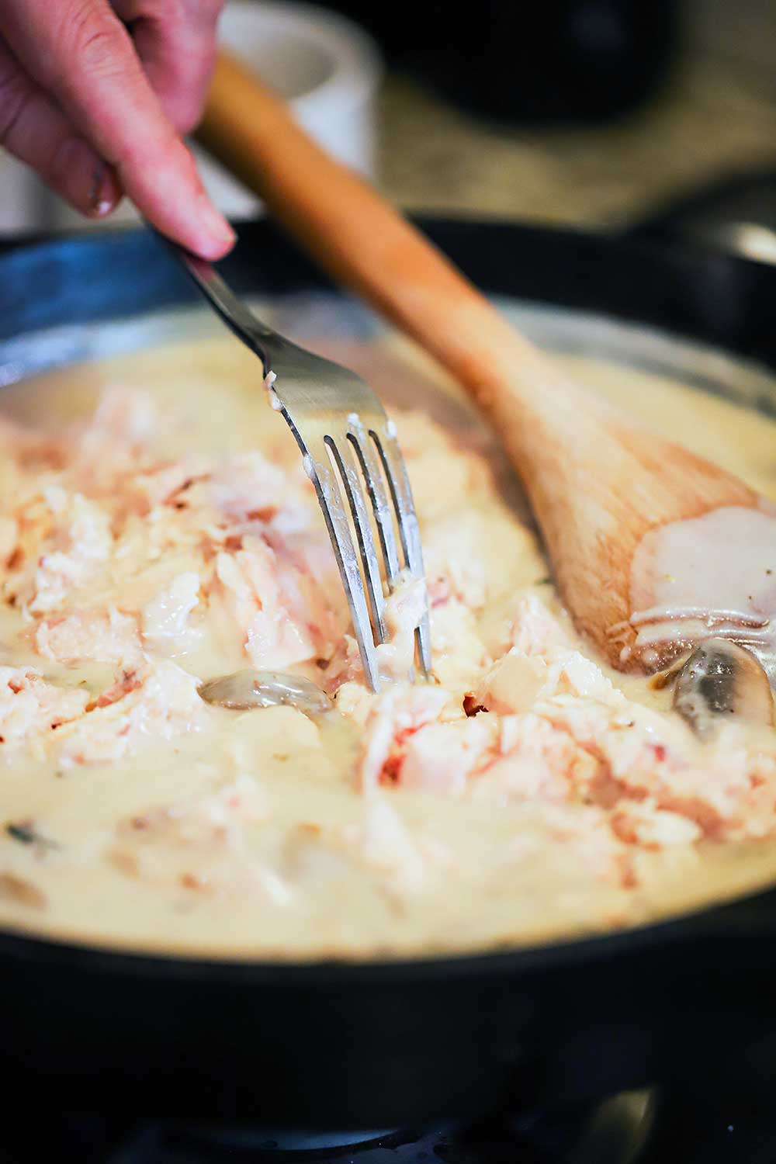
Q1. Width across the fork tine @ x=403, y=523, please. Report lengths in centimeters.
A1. ~0.3 centimeters

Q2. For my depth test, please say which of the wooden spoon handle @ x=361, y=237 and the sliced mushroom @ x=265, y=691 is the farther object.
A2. the wooden spoon handle

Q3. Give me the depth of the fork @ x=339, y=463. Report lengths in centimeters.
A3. ~36.8 centimeters

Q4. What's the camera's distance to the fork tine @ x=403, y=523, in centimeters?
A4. ~37.5 centimeters

